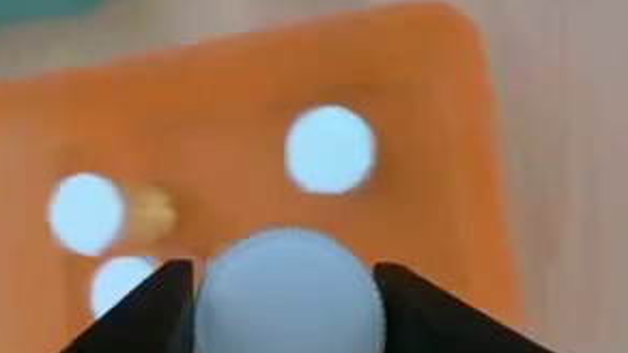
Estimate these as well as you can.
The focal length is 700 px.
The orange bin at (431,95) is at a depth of 274 millimeters.
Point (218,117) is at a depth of 286 millimeters.
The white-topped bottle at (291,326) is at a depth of 94 millimeters.
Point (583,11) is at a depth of 269 millimeters.
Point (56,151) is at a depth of 294 millimeters.
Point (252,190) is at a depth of 282 millimeters.
